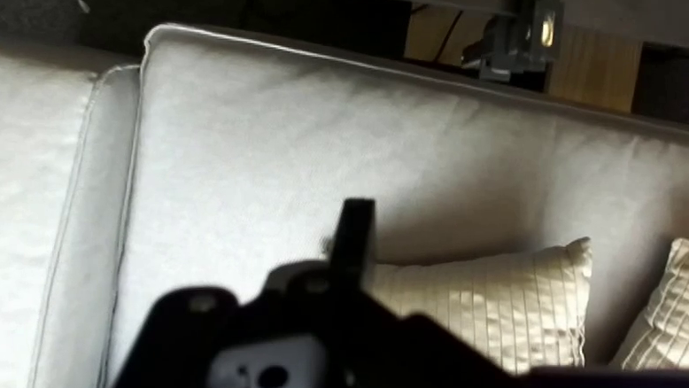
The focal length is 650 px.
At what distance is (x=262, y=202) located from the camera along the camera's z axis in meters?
0.73

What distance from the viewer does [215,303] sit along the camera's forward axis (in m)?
0.11

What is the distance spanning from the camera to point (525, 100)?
2.366 feet

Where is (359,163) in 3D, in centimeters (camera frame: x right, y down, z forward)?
(1.7, -3.4, 71.6)

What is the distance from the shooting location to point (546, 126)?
2.316 ft

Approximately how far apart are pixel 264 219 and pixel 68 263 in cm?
19.6

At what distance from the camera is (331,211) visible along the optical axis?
72.4 cm

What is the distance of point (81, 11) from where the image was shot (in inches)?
48.01

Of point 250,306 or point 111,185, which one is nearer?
point 250,306

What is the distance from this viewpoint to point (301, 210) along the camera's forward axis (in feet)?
2.38

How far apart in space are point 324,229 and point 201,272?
0.14m

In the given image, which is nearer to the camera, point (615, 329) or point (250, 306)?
point (250, 306)

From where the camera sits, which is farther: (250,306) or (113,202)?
(113,202)

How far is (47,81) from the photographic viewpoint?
67.0 cm

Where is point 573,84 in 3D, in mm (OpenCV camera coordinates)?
(325, -155, 887)

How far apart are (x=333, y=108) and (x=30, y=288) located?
1.161 feet

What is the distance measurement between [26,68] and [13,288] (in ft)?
0.72

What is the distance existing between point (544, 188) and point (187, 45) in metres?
0.42

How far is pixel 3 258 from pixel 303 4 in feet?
2.16

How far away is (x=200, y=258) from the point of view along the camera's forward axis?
0.74 meters

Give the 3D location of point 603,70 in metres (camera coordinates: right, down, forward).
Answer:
(0.368, -0.176, 0.886)
